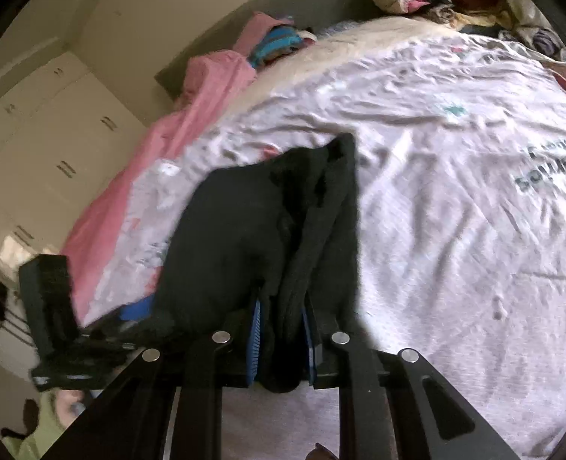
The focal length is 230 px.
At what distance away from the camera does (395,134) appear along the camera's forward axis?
22.6 cm

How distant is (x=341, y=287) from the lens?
0.434ft

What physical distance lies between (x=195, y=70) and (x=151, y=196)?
95.0cm

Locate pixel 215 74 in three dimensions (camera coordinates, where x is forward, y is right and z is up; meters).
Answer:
(1.038, -0.374, 0.878)

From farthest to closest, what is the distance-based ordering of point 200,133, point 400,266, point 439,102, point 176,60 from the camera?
point 176,60 > point 200,133 > point 439,102 > point 400,266

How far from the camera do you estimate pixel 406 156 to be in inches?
7.84

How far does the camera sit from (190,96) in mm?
1140

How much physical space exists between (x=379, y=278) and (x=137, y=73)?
113.41 inches

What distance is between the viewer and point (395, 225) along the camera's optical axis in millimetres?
169

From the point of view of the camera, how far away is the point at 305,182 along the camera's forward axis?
170 mm

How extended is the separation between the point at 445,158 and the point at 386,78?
256 millimetres

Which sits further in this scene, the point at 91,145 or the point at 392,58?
the point at 91,145

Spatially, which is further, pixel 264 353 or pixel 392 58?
pixel 392 58

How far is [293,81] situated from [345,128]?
0.527 m

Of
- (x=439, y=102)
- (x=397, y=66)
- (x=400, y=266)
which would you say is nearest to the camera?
(x=400, y=266)

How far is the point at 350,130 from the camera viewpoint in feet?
0.887

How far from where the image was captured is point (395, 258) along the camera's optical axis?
153 mm

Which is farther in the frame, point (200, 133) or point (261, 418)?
point (200, 133)

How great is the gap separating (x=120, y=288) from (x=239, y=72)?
1267mm

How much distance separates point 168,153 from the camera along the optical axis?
83.5 cm

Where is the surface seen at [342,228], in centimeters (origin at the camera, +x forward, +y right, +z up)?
(14.5, 3.8, 0.1)

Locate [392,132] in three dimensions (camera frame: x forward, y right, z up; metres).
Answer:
(0.231, 0.128, 0.115)

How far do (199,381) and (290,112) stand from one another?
0.469 metres
